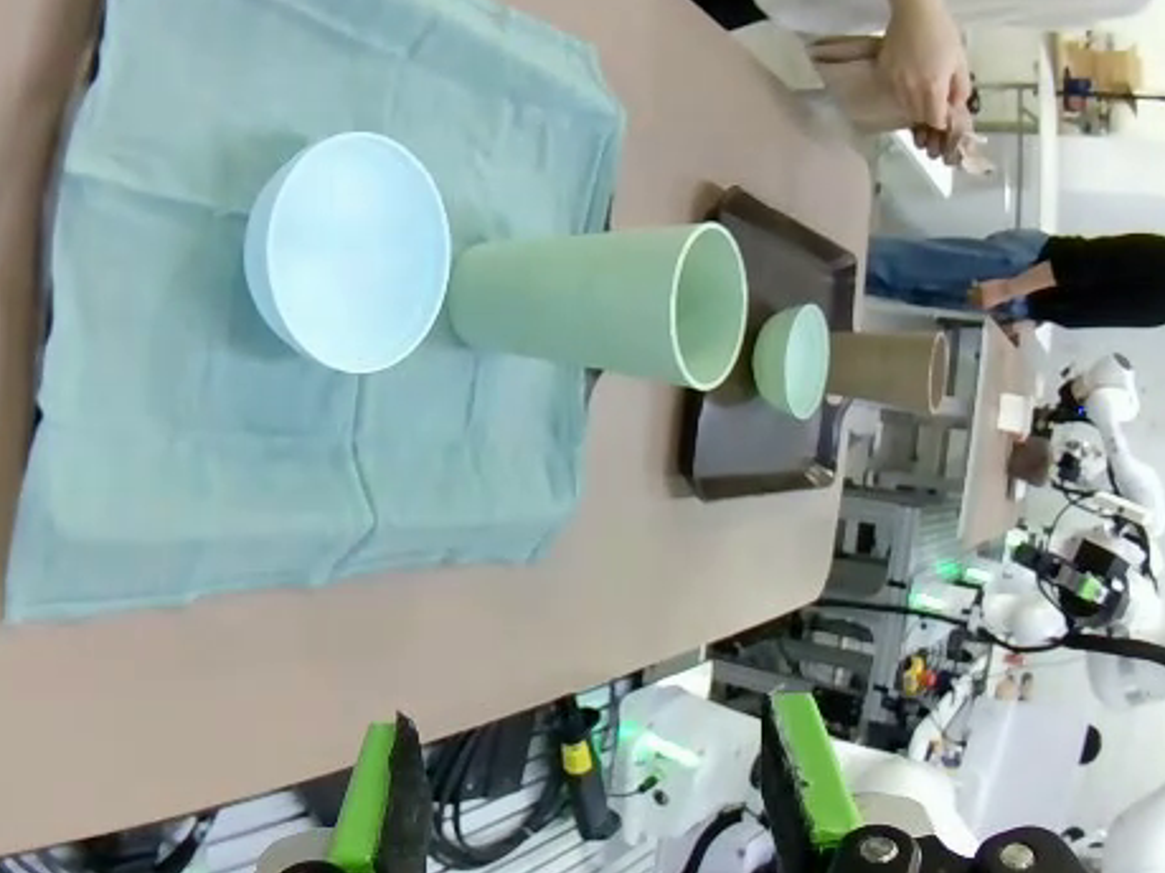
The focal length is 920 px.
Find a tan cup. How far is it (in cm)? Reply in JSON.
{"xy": [881, 366], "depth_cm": 94.6}
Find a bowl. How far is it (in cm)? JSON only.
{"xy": [346, 252], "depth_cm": 44.5}
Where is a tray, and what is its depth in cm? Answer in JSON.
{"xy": [739, 447], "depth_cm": 93.5}
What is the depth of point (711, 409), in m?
0.859
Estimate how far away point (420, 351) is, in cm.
53.2
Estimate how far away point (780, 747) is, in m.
0.127
